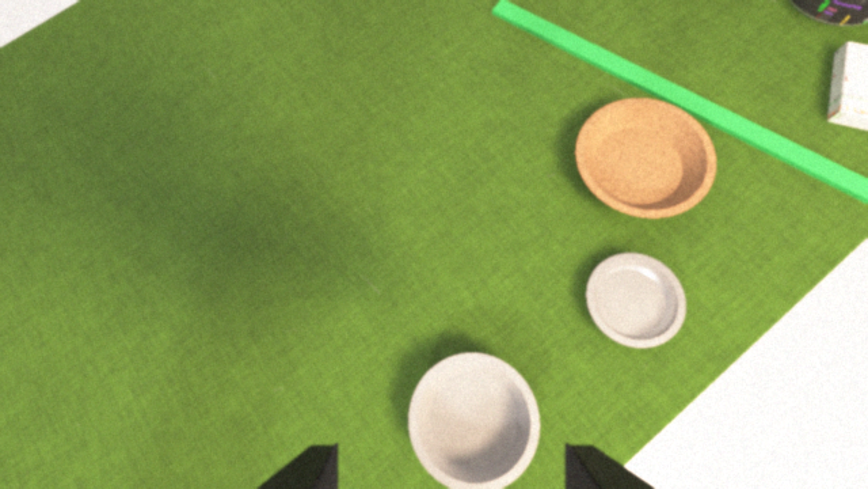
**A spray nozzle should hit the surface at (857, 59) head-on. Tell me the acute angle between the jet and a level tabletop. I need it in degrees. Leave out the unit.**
90

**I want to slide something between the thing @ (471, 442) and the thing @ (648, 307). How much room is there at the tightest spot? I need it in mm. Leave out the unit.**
55

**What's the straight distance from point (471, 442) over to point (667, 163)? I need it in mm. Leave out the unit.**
214

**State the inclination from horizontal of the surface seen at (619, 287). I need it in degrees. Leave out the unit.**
0

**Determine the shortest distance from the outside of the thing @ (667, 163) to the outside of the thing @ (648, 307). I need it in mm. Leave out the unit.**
22

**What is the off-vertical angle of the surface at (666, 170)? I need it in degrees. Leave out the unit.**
90

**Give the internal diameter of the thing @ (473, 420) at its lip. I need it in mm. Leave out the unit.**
60

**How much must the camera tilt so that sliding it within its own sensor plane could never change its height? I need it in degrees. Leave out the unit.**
19

